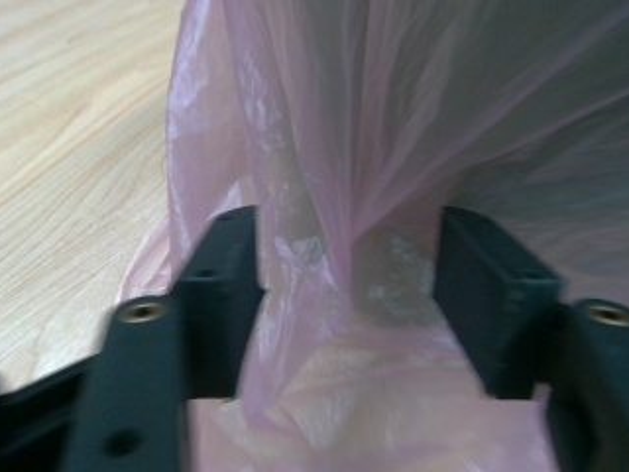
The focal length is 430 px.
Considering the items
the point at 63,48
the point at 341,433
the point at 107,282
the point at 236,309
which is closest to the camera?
the point at 236,309

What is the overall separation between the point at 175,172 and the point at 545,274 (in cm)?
18.2

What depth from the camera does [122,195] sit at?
208 millimetres

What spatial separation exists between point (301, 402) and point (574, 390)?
107 mm

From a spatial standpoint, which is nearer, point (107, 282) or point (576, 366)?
point (576, 366)

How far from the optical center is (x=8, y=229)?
19.2 cm

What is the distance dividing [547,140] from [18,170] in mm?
234

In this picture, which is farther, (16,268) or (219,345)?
(16,268)

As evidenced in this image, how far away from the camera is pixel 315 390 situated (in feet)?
0.521

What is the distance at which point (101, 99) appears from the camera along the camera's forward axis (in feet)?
0.828

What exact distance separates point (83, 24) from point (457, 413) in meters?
0.340

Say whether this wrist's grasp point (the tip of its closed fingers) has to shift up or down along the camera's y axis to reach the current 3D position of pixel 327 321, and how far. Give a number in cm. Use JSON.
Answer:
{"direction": "down", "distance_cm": 2.7}

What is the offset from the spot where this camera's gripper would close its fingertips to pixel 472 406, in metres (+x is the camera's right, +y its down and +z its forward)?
(0.049, 0.056, 0.045)

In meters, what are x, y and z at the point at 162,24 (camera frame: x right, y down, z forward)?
(-0.111, -0.154, 0.309)

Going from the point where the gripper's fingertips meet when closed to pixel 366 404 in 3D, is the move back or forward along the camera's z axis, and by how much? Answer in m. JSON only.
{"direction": "forward", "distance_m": 0.044}

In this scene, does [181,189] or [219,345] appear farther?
[181,189]

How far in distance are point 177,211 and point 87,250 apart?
0.140 feet

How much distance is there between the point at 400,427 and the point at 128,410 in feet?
0.405

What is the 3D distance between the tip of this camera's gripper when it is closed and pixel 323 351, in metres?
0.065

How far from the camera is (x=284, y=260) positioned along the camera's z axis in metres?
0.180

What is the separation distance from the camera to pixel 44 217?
0.197 meters

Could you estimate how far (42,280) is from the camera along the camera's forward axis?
0.177m

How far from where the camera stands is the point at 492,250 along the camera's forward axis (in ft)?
0.275

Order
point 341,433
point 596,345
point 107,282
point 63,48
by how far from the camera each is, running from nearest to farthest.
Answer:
point 596,345 → point 341,433 → point 107,282 → point 63,48

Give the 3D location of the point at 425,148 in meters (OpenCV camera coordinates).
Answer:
(0.024, -0.019, 0.092)

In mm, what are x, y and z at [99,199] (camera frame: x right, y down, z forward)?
(-104, -18, 205)

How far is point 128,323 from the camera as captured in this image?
0.070 m
